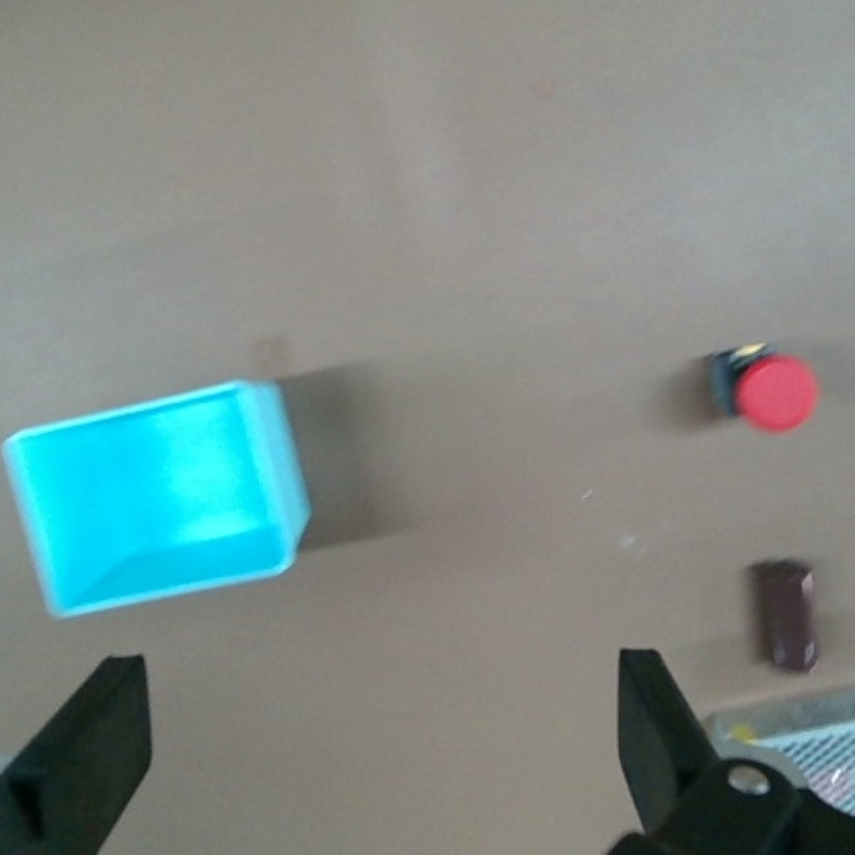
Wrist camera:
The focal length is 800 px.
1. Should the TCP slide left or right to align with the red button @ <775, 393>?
right
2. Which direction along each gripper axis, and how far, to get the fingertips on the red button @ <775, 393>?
7.2 inches right / 1.1 inches up / 9.6 inches forward
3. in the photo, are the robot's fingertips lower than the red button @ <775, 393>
yes
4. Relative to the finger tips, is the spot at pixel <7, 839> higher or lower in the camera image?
lower
